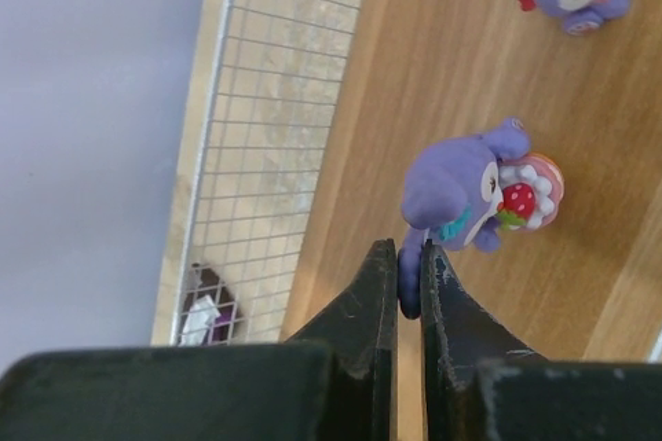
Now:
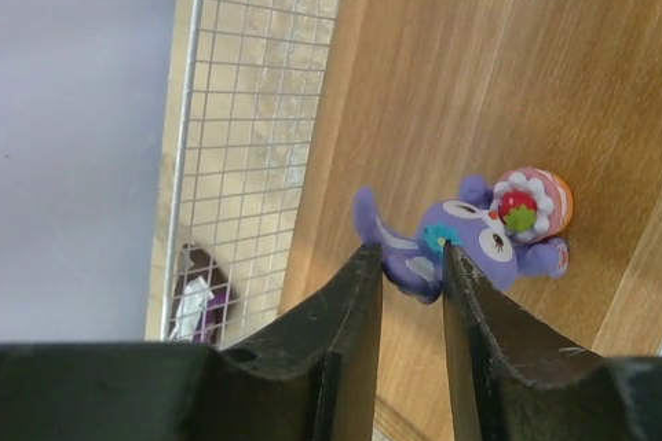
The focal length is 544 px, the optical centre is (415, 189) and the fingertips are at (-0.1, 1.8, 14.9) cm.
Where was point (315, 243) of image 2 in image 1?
[320, 267]
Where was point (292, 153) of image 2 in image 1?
[301, 180]
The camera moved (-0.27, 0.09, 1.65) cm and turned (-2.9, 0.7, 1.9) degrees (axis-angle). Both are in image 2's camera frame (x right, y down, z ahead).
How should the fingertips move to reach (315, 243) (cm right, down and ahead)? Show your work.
In image 1: (320, 267)
Lens distortion: small
Corrected for the turn = (320, 267) rotated by (2.9, -0.7, -1.9) degrees = (316, 242)
Shift in x = 316 - 315 = 1 px, too small to triangulate
Depth ≈ 29.3 cm
Right of the camera = (x - centre x) · depth / focal length = (315 - 415) · 29.3 / 544 = -5.4 cm
Down from the camera = (y - centre y) · depth / focal length = (243 - 189) · 29.3 / 544 = 2.9 cm
Offset = (right, down, depth) - fingertips = (-5.4, 2.9, 29.3) - (-0.1, 1.8, 14.9) = (-5.3, 1.1, 14.4) cm
Between the fingers? no
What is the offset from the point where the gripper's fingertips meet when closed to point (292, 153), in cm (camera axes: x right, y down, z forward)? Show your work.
In image 1: (301, 180)
Lens distortion: small
Corrected for the turn = (301, 180) rotated by (2.9, -0.7, -1.9) degrees = (293, 156)
Shift in y = 156 - 153 = 3 px, too small to triangulate
Depth ≈ 31.3 cm
Right of the camera = (x - centre x) · depth / focal length = (292 - 415) · 31.3 / 544 = -7.1 cm
Down from the camera = (y - centre y) · depth / focal length = (153 - 189) · 31.3 / 544 = -2.1 cm
Offset = (right, down, depth) - fingertips = (-7.1, -2.1, 31.3) - (-0.1, 1.8, 14.9) = (-7.0, -3.9, 16.4) cm
Between the fingers? no
